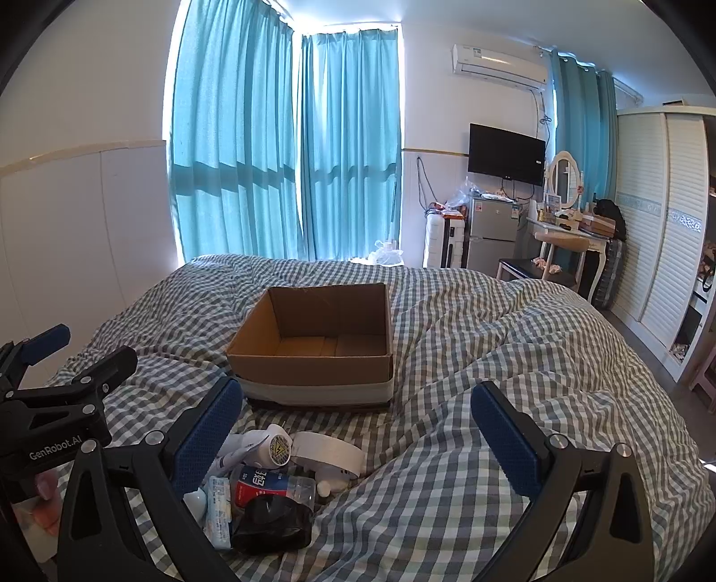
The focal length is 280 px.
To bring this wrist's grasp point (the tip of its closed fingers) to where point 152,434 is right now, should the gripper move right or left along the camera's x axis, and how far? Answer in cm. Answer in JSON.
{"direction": "left", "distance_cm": 6.3}

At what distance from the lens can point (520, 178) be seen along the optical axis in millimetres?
1901

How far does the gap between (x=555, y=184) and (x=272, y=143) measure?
2.368m

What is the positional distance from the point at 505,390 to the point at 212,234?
1.441 meters

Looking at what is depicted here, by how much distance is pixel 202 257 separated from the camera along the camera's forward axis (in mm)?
942

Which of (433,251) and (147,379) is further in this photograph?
(433,251)

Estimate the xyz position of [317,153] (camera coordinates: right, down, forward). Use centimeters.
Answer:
(-36.2, -133.0, 222.2)

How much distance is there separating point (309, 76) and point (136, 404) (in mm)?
2694

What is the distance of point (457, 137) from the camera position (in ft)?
6.266

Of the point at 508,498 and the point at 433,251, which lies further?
the point at 433,251

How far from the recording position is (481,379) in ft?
1.116

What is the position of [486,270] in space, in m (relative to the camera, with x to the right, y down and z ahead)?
(0.998, -0.236, 1.977)

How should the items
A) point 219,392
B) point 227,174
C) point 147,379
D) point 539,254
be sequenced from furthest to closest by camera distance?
point 539,254 → point 227,174 → point 147,379 → point 219,392

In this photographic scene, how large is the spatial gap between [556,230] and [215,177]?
7.535ft

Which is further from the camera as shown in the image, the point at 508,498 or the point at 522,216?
the point at 522,216

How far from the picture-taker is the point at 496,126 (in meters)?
1.782

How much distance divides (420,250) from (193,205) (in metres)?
1.868

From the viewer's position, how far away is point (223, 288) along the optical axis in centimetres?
61.9

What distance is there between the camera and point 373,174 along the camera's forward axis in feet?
7.459

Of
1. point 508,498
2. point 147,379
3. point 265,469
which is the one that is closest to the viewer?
point 508,498

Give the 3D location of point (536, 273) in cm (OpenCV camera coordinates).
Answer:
(111.1, -17.0, 145.6)

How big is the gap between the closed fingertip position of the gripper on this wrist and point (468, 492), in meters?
0.142

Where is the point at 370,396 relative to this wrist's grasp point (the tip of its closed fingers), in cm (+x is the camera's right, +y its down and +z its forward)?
(1.5, 8.9, 21.9)

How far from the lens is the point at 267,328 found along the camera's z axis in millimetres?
463

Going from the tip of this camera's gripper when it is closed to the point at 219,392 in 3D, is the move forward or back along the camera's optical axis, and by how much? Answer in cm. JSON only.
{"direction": "back", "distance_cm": 4.0}

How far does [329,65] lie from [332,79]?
166 mm

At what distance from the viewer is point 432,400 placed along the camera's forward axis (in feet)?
1.129
